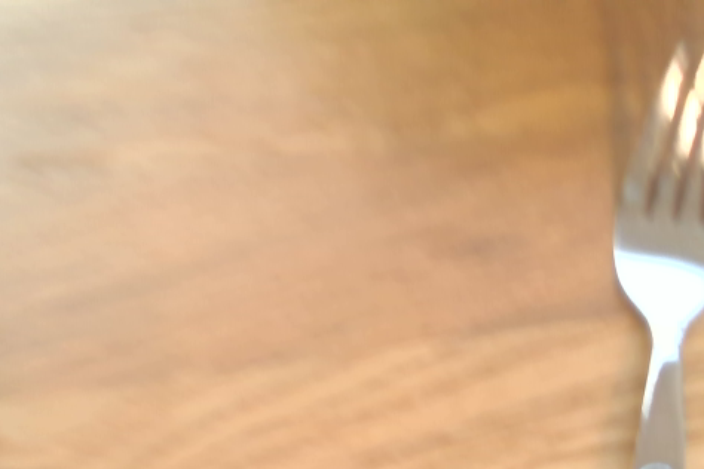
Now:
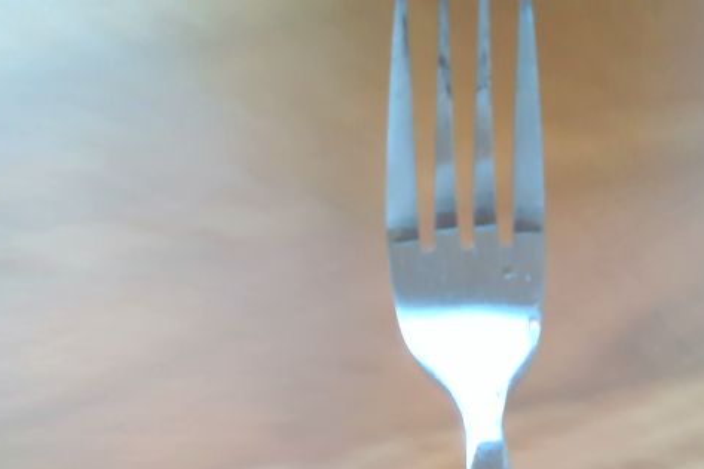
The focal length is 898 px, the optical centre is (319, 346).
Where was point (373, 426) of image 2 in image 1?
[392, 323]
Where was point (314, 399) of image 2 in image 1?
[336, 293]
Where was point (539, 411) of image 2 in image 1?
[553, 319]
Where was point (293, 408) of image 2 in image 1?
[315, 300]
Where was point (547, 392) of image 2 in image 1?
[562, 301]
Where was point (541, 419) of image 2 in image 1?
[554, 327]
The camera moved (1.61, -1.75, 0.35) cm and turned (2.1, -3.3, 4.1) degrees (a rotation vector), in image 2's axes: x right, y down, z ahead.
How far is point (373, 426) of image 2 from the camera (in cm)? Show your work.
Same point in image 1: (392, 323)
Lens distortion: small
Corrected for the turn = (392, 323) rotated by (-2.1, 3.3, -4.1) degrees = (444, 349)
Disparity in y = 349 - 426 = -77 px
Pixels from centre = 349 - 346 = 3 px
Depth = (focal length * move down - pixels from centre * move ahead) / disparity = (898 * (-1.75) - 3 * 0.35) / (-77) = (-1571.5 - 1.05) / (-77) = -1572.55 / (-77) = 20.4 cm
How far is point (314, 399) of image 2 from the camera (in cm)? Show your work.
Same point in image 1: (336, 293)
Lens distortion: small
Corrected for the turn = (336, 293) rotated by (-2.1, 3.3, -4.1) degrees = (385, 323)
Disparity in y = 323 - 399 = -76 px
Pixels from centre = 323 - 346 = -23 px
Depth = (focal length * move down - pixels from centre * move ahead) / disparity = (898 * (-1.75) - (-23) * 0.35) / (-76) = (-1571.5 - (-8.05)) / (-76) = -1563.45 / (-76) = 20.6 cm
